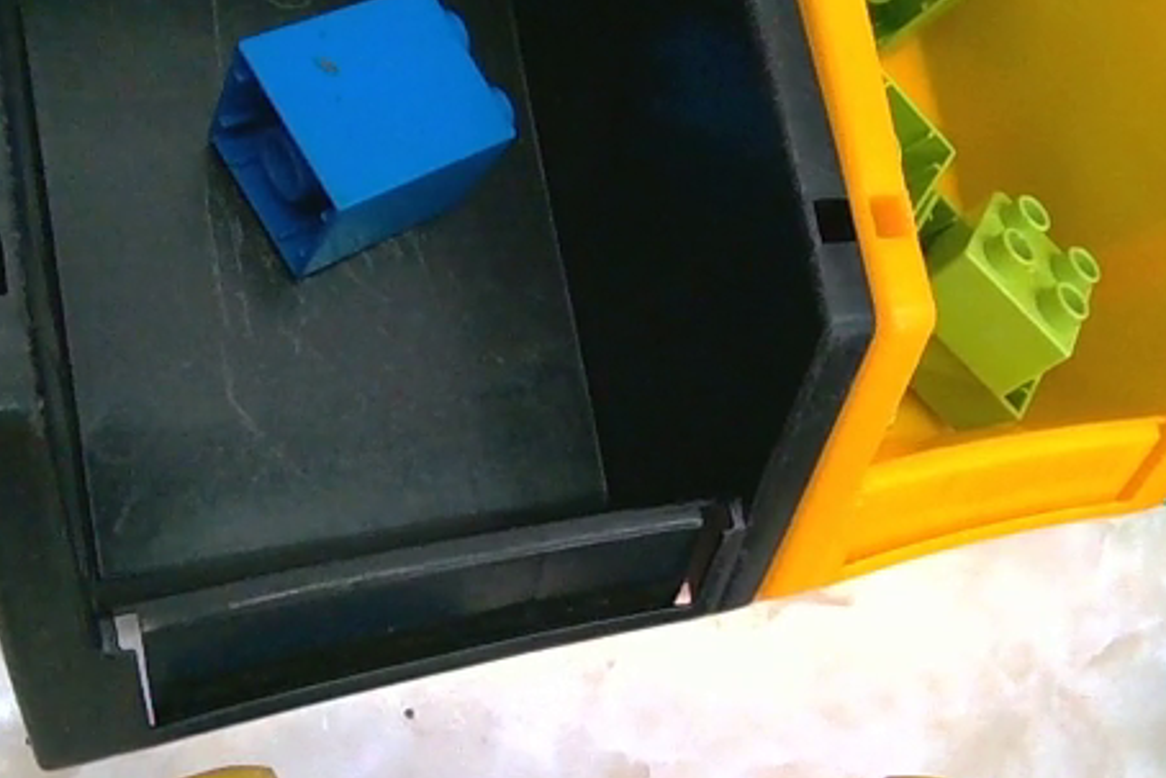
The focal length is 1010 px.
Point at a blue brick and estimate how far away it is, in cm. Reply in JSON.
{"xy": [358, 124], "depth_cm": 16.7}
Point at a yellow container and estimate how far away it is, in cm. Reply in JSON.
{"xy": [1097, 80], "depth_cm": 23.1}
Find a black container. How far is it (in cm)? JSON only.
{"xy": [527, 427], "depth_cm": 20.7}
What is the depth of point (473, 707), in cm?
19.5
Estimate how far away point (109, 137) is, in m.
0.183
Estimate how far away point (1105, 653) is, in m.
0.268
